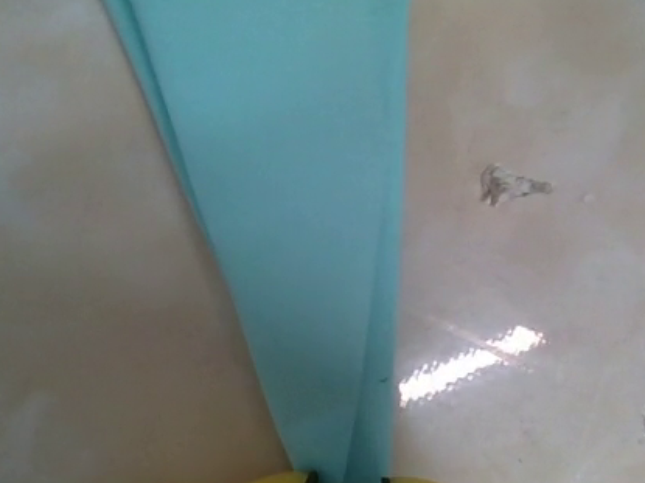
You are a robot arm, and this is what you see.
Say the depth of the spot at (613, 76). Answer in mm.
98 mm

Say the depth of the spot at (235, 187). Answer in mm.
86 mm

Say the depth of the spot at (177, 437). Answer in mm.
88 mm

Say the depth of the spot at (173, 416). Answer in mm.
87 mm

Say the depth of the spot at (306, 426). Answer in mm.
91 mm

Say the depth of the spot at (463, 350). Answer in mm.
97 mm

